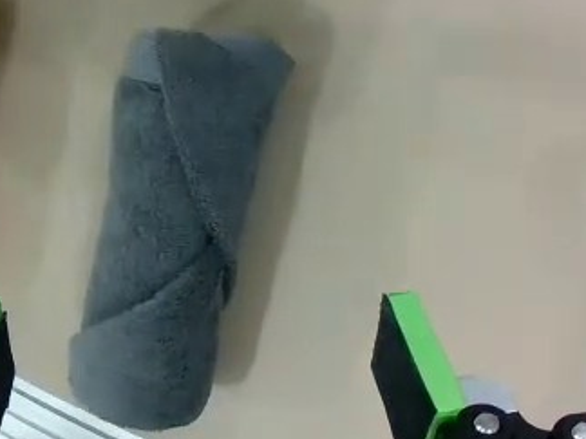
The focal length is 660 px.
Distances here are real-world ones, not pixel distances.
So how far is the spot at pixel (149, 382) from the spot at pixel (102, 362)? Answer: 2.6cm.
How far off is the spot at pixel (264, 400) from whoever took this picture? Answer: 37.1cm.
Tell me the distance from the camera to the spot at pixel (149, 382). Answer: 31.2cm.
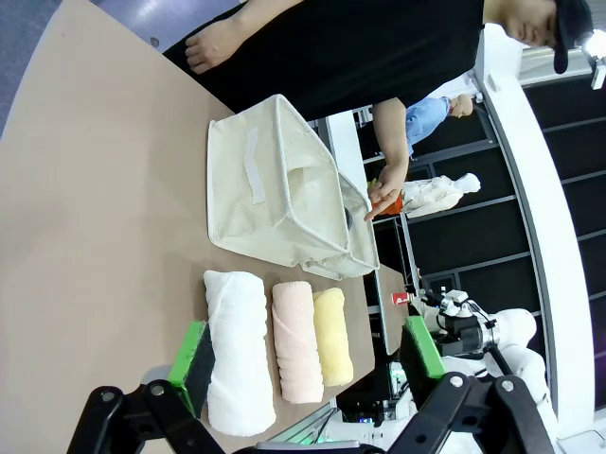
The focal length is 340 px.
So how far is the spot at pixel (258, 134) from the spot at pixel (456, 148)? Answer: 419.9cm.
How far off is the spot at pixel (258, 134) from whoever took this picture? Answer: 50.1cm.
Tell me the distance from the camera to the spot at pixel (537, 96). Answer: 351.8cm.
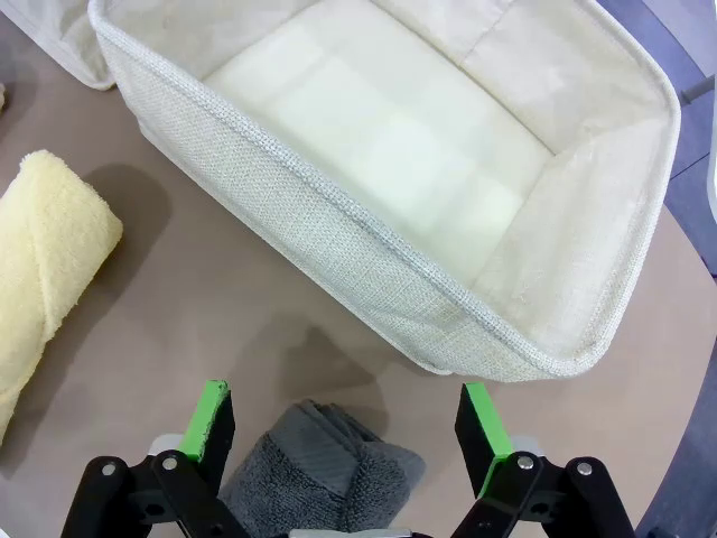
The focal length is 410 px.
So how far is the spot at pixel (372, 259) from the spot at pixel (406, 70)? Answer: 19.4cm.
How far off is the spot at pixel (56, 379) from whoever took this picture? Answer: 19.7cm.
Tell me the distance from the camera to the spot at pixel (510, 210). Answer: 27.1cm.
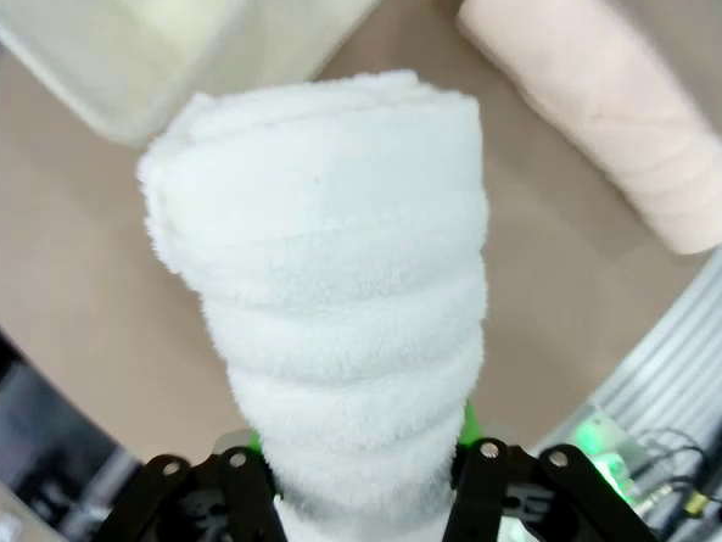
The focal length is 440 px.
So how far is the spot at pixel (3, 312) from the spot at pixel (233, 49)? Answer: 39.1cm.
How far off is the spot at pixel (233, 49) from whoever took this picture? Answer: 16.2cm.
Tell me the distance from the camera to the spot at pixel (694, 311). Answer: 43.5cm.
